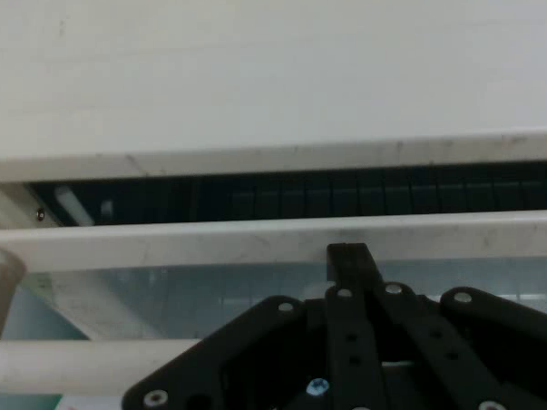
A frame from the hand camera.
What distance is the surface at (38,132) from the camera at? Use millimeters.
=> 201 millimeters
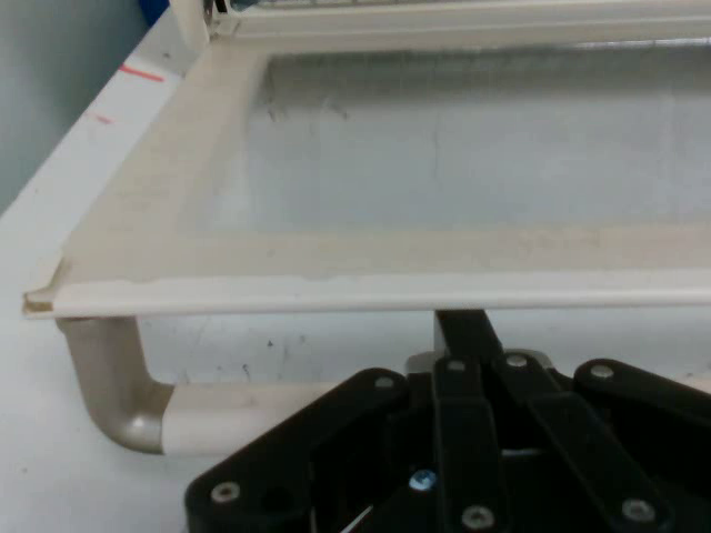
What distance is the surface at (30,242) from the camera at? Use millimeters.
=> 338 millimeters
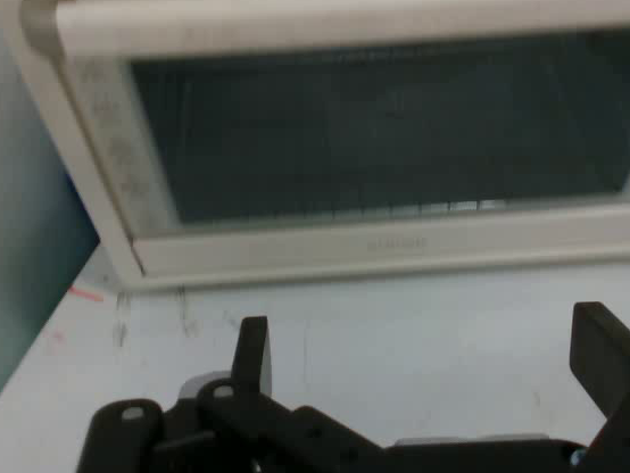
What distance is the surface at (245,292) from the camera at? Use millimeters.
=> 557 millimeters
